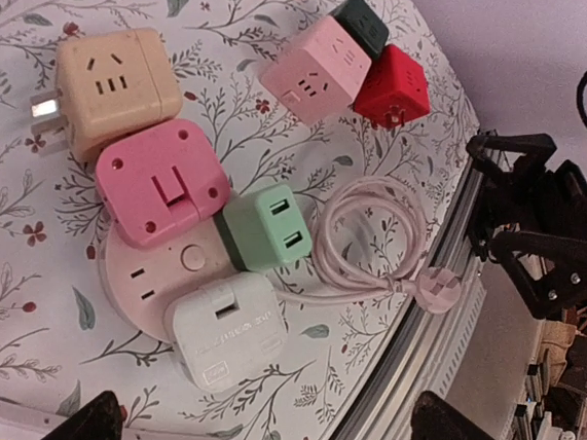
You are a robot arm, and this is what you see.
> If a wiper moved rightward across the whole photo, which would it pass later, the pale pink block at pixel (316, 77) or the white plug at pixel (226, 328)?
the pale pink block
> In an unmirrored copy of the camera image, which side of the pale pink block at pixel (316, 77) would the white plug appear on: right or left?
left
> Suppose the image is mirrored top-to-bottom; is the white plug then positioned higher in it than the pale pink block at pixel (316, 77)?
yes
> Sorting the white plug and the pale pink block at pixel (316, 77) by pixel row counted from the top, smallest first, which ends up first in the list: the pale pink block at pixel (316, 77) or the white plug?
the pale pink block
